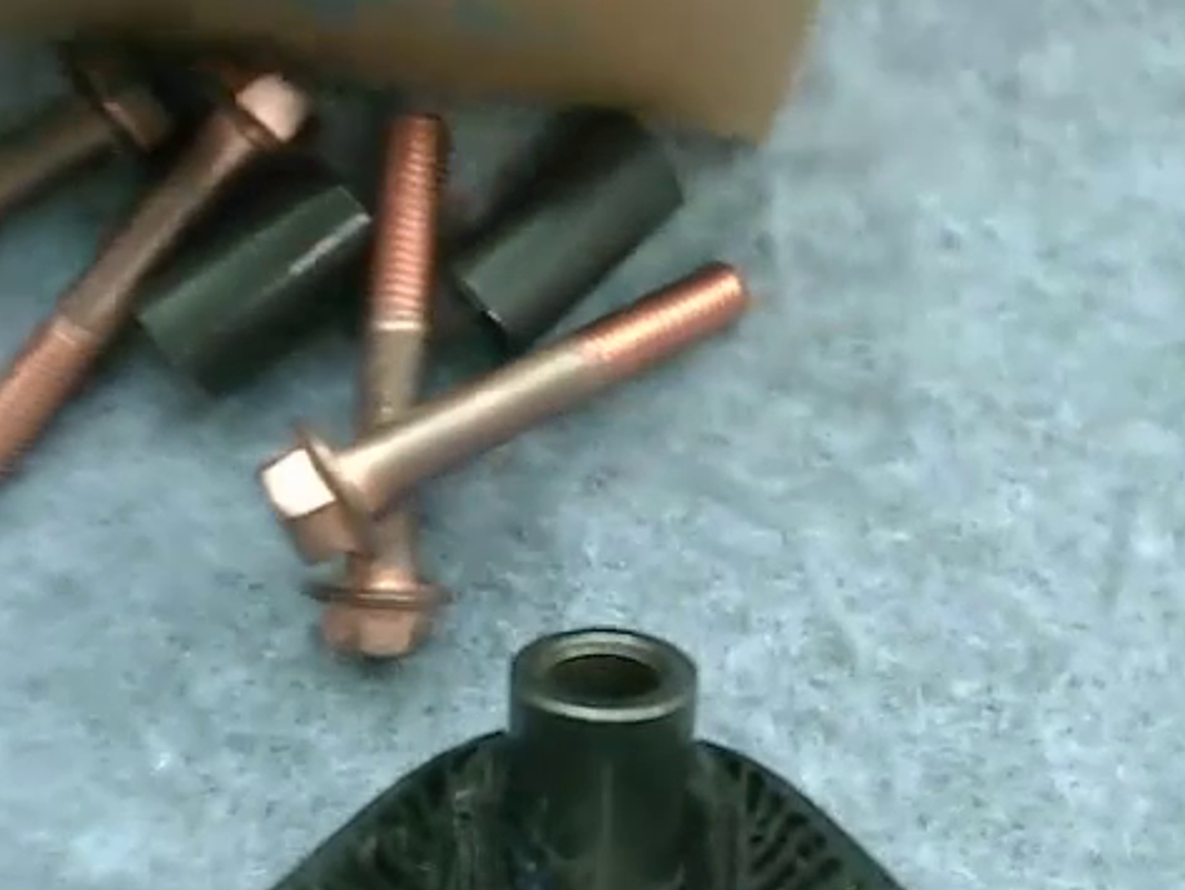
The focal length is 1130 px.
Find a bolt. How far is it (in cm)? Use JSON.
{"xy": [326, 495], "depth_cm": 14.0}
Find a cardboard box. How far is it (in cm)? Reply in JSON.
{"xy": [690, 36], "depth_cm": 16.0}
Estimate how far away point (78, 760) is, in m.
0.17
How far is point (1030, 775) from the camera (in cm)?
16.8
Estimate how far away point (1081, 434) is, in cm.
17.2
